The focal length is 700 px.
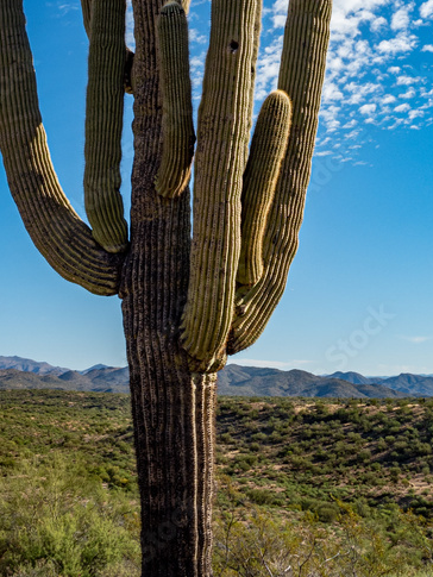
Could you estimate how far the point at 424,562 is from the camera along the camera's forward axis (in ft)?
41.4

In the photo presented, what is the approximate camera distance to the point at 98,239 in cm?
593

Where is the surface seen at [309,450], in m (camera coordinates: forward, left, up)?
(27.64, -3.62, -6.02)

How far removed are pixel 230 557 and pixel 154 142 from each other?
4.88 meters

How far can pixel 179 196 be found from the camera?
18.8 ft

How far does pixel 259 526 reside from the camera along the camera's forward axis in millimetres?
7587

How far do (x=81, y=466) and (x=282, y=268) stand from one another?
473 inches

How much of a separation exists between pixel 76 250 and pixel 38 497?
6.32 metres

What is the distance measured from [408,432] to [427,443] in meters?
1.31

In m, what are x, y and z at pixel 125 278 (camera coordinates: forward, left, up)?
(5.78, 0.73, 0.10)

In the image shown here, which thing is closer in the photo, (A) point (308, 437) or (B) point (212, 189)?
(B) point (212, 189)

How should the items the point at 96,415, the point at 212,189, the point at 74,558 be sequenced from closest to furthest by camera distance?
1. the point at 212,189
2. the point at 74,558
3. the point at 96,415

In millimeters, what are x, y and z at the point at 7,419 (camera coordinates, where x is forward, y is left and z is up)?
(36704, 10160, -6176)

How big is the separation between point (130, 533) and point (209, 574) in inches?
229

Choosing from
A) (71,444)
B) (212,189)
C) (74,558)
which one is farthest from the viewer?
(71,444)

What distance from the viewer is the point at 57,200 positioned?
6.18 m

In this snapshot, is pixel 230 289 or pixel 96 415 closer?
pixel 230 289

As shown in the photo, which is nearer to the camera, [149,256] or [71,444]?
[149,256]

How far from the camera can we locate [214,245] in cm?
524

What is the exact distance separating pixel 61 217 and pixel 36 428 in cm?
2867

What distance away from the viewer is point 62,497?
38.1 feet

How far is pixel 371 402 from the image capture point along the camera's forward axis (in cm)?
3542

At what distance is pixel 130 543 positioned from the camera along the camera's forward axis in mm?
10817
